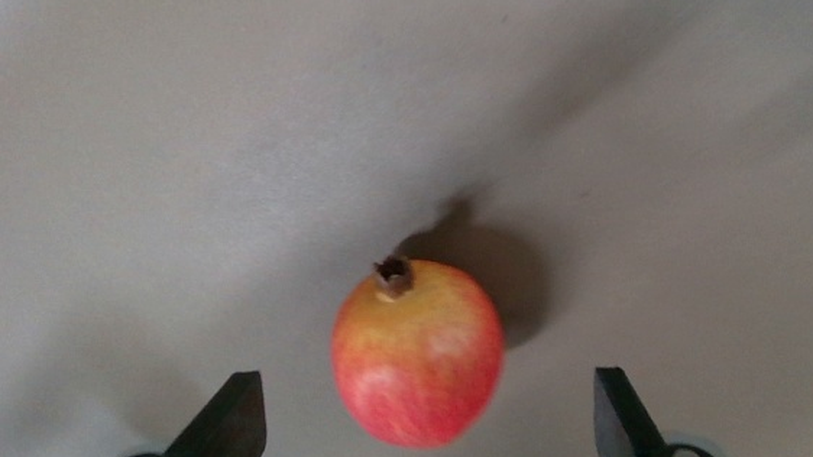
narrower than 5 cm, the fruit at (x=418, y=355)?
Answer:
No
